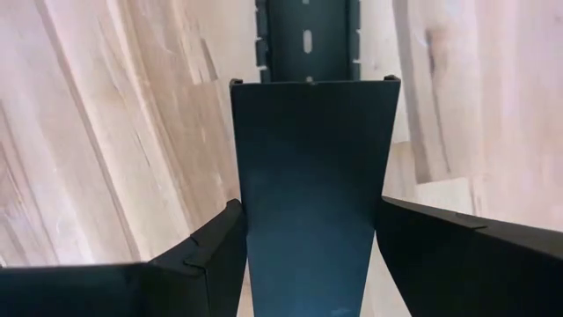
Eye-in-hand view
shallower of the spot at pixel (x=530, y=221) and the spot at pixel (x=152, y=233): spot at pixel (x=530, y=221)
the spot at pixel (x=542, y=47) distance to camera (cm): 16.5
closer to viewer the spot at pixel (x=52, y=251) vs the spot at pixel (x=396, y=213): spot at pixel (x=396, y=213)
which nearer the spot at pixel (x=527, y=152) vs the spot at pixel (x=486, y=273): spot at pixel (x=486, y=273)
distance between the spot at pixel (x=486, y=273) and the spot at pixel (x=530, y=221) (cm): 17.9
